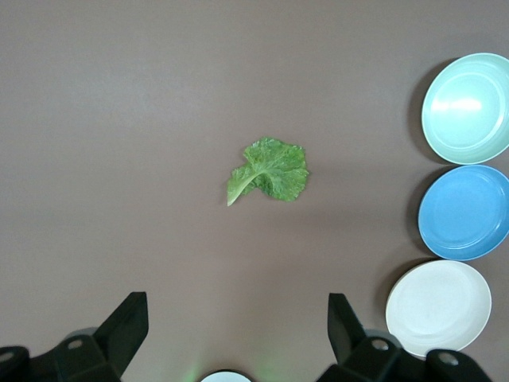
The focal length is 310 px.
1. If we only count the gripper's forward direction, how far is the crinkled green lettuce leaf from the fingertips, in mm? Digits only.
430
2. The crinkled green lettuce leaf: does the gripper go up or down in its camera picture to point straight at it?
up
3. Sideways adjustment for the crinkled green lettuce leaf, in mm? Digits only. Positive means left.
-43
